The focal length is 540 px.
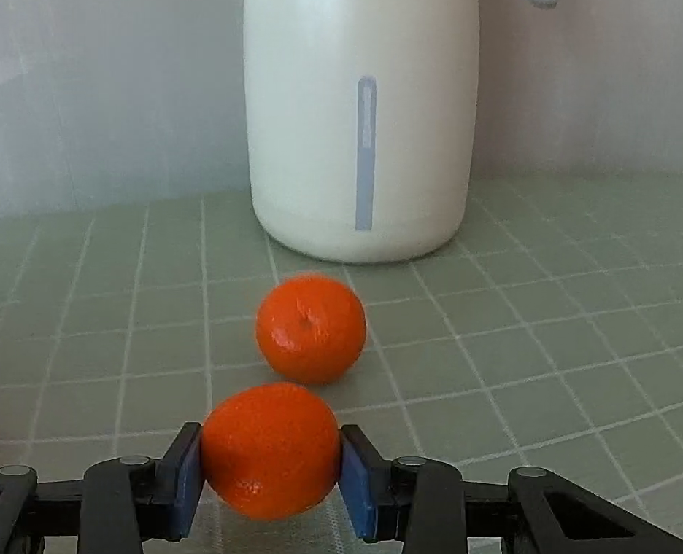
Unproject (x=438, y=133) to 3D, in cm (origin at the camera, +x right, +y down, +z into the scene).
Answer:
(4.9, -7.2, 26.4)

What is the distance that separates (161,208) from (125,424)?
192 mm

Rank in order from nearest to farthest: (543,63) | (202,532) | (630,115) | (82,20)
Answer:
(202,532)
(82,20)
(543,63)
(630,115)

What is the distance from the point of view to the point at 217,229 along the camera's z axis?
1.067 feet

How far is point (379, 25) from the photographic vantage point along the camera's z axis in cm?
22.9

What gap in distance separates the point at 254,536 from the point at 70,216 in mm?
275

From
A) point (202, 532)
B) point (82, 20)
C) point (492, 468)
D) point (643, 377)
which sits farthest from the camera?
point (82, 20)

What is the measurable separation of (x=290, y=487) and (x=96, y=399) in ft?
0.40

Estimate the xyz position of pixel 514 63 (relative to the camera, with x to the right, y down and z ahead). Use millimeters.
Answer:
(135, -163, 382)

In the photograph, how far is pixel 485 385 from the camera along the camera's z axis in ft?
0.72

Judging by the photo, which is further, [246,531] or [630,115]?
[630,115]

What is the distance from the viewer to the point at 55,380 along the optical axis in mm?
210

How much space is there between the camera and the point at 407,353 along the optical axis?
234mm

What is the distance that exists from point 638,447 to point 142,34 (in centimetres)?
36.4

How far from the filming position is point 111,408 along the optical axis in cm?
19.9

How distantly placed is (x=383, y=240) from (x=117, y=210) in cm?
18.9

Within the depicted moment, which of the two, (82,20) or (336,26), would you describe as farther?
(82,20)

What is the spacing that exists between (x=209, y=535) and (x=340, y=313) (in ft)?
0.30

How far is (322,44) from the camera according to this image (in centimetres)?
23.5

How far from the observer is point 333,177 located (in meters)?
0.26

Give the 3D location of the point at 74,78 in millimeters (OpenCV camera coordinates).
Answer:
(-179, -140, 324)

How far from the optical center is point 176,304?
0.855ft
